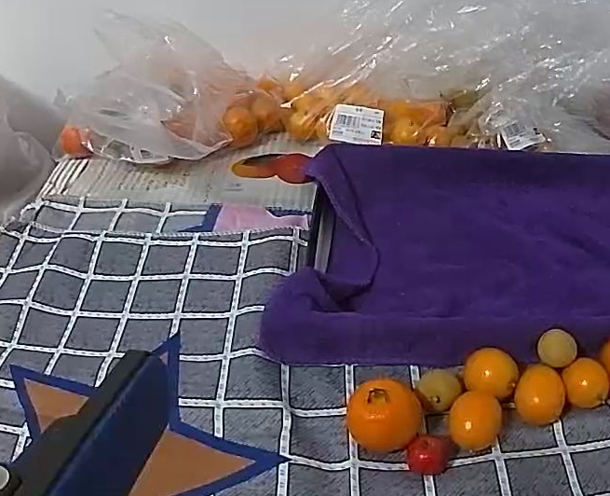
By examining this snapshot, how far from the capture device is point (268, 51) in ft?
2.011

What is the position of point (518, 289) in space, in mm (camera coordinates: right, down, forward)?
(156, 32, 401)

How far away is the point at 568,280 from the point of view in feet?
1.326

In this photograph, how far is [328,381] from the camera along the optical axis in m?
0.361

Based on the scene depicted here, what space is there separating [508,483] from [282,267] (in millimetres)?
224

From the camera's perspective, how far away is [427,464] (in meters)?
0.298

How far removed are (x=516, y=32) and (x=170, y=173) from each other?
362 mm

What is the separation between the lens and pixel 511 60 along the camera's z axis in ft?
1.661

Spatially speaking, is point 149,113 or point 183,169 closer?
point 149,113

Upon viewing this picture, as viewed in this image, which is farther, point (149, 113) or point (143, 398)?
point (149, 113)

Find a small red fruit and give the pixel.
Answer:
(428, 453)

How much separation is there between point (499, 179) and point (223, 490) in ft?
1.155

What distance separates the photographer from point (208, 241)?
0.465 meters

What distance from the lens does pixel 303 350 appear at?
36.5 cm

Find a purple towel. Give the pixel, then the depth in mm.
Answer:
[512, 243], 431 mm

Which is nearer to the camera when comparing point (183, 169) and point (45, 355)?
point (45, 355)

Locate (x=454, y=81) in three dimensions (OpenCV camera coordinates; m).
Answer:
(0.147, -0.166, 0.541)

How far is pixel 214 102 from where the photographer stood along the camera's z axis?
50.4 centimetres

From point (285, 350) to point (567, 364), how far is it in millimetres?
179
